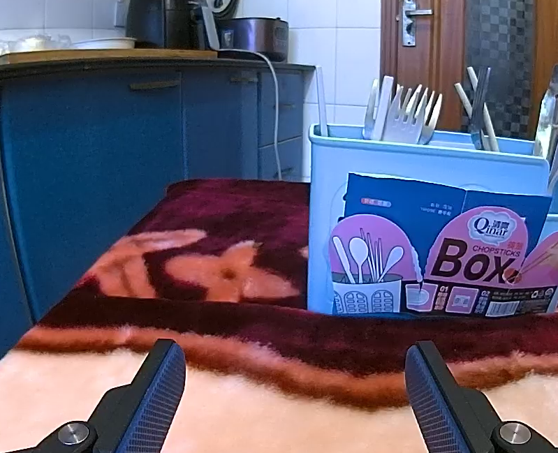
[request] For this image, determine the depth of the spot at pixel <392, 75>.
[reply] Approximately 143.4cm.
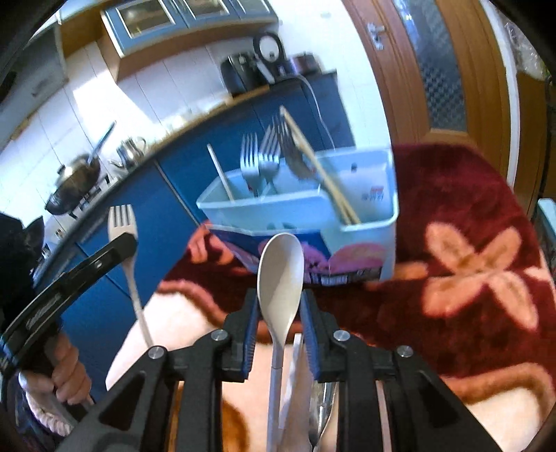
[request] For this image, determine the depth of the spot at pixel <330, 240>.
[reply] Approximately 15.9cm.
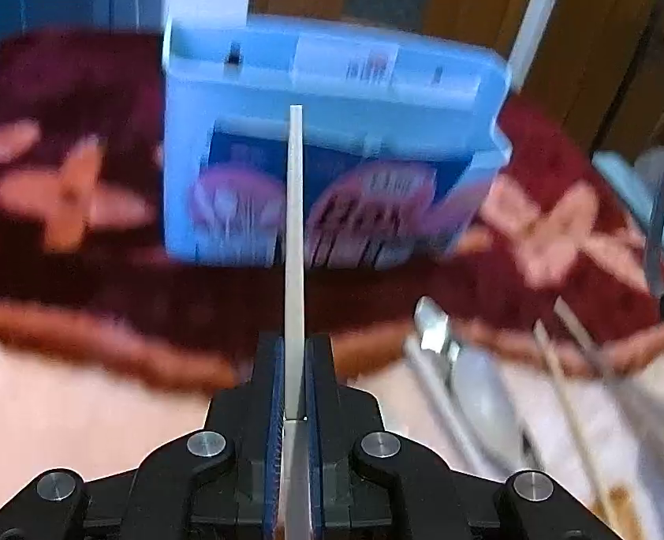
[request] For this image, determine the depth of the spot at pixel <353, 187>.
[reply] Approximately 22.2cm.
